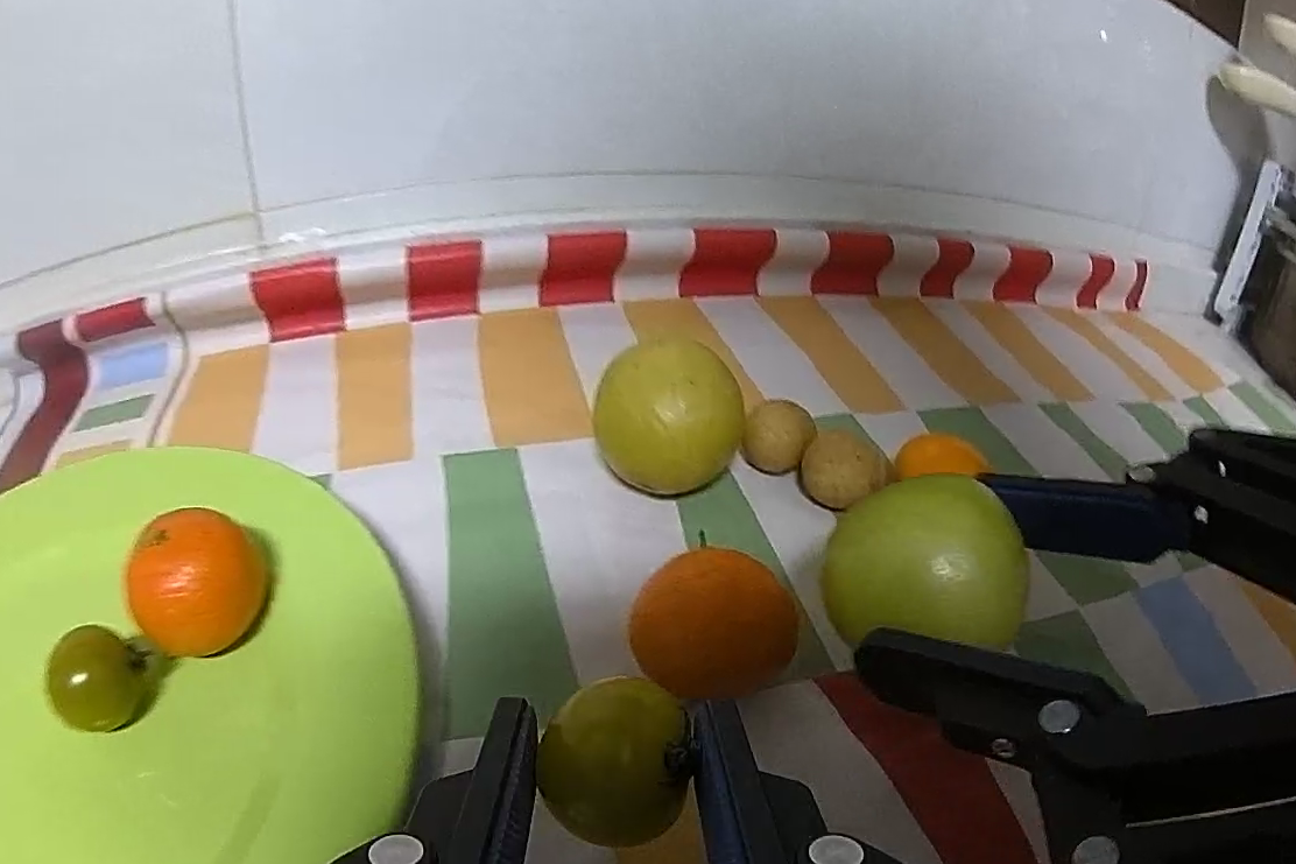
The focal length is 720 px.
### What's the distance to the large green apple located at (927, 568) from the camera position?
Options: 10.0 in | 18.5 in | 5.4 in | 34.3 in
5.4 in

### I need the actual distance from the yellow-green fruit located at (670, 416) to the yellow-green tomato located at (614, 760), not the on-screen one.
Options: 5.0 in | 2.4 in
5.0 in

### Check whether the width of the yellow-green fruit located at (670, 416) is under 4 in.
Options: No | Yes
Yes

### Which of the yellow-green fruit located at (670, 416) and the small green tomato located at (99, 679) is at the front, depth-wise?
Options: the yellow-green fruit | the small green tomato
the small green tomato

### Which is nearer in depth, the yellow-green tomato located at (614, 760) or the striped cloth located at (507, 399)?
Options: the striped cloth | the yellow-green tomato
the yellow-green tomato

